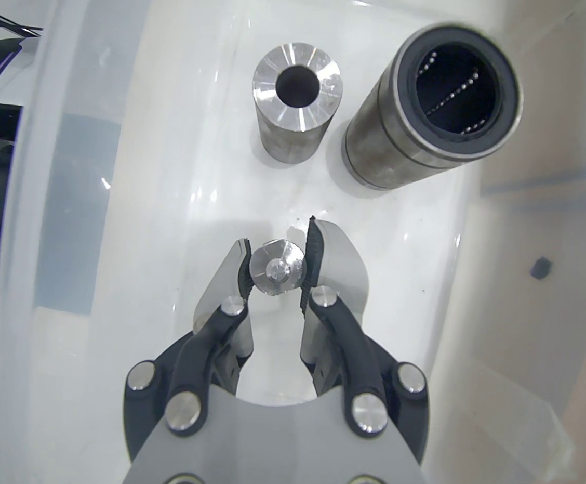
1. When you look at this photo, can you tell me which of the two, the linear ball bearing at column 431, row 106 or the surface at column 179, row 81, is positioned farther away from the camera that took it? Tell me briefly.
The surface at column 179, row 81 is further.
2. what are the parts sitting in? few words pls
A translucent plastic bin
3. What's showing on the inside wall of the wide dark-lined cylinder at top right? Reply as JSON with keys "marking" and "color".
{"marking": "rows of small shiny balls", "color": "silver"}
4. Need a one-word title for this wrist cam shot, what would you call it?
Grasping
